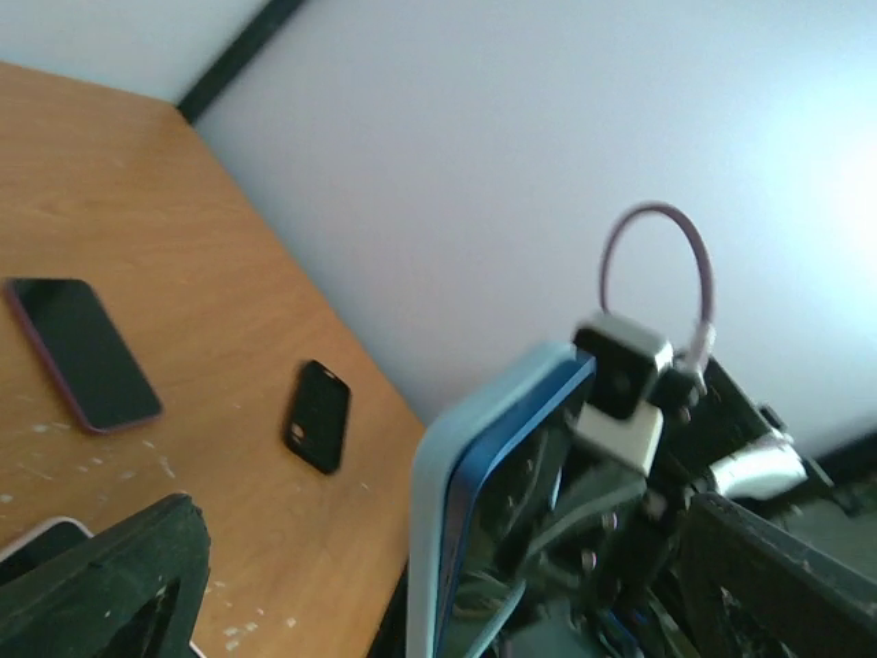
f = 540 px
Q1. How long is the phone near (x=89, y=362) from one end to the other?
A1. It measures roughly 0.146 m.

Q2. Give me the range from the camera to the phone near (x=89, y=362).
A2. The camera is 0.429 m from the phone near (x=89, y=362).

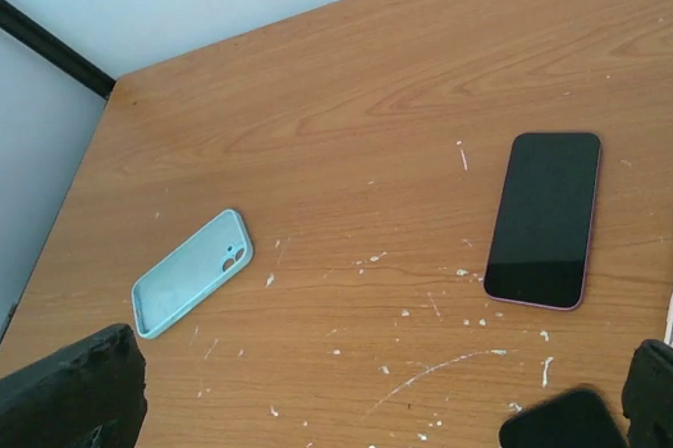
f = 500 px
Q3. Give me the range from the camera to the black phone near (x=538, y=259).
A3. The camera is 0.368 m from the black phone near (x=538, y=259).

